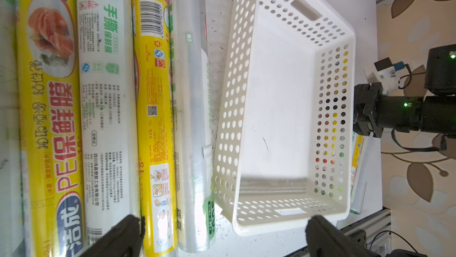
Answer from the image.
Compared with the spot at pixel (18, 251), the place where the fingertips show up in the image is higher.
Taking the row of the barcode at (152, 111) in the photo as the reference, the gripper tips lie below it.
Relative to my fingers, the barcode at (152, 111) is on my left.
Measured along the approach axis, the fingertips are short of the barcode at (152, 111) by 0.116 m.
